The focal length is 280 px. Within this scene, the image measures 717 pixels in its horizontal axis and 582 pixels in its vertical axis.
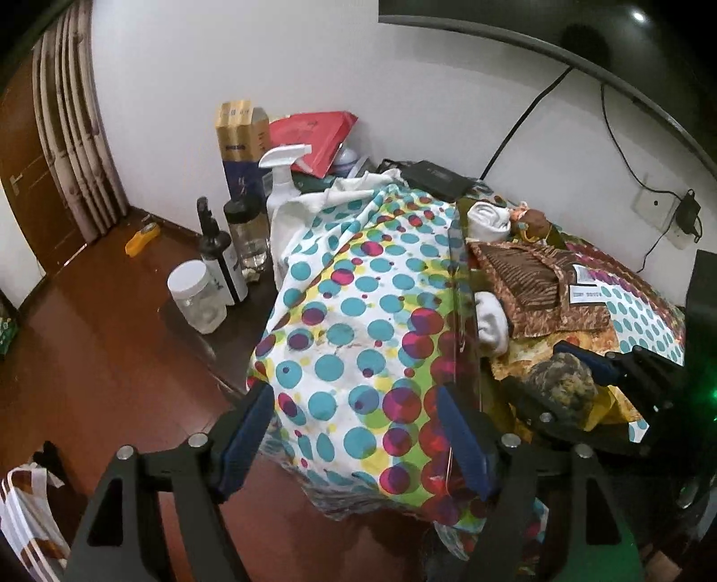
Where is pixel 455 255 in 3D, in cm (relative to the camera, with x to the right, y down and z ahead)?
(11.1, -5.8, 28.2)

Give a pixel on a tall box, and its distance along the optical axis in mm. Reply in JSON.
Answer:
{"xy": [239, 153], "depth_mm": 385}

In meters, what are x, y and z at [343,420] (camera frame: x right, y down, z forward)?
(-0.008, 0.084, 0.196)

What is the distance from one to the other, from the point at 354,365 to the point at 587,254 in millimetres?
461

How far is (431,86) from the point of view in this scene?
363mm

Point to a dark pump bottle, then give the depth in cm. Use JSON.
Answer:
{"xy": [219, 254], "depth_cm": 37.2}

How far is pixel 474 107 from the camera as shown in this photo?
35.4 centimetres

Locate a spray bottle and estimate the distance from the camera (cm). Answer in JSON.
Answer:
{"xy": [279, 178], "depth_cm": 39.6}

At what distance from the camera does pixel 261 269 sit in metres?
0.507

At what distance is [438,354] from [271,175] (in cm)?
38.2

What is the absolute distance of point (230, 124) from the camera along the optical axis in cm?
34.5

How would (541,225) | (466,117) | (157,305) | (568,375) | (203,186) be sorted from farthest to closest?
(157,305) → (203,186) → (466,117) → (541,225) → (568,375)

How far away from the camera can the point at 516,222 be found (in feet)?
0.888

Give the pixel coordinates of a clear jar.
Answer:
(197,298)

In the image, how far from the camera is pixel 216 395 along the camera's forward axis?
0.830m

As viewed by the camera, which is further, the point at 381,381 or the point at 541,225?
the point at 541,225

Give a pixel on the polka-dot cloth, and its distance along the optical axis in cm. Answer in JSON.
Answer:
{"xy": [358, 313], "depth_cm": 26.3}

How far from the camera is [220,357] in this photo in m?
0.396

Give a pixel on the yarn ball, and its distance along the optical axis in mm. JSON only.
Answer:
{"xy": [560, 382], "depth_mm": 123}

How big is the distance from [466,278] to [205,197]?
0.356 m

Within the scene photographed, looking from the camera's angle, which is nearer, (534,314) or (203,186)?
(534,314)

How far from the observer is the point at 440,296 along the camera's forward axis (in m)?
0.279

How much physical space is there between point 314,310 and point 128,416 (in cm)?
105.7
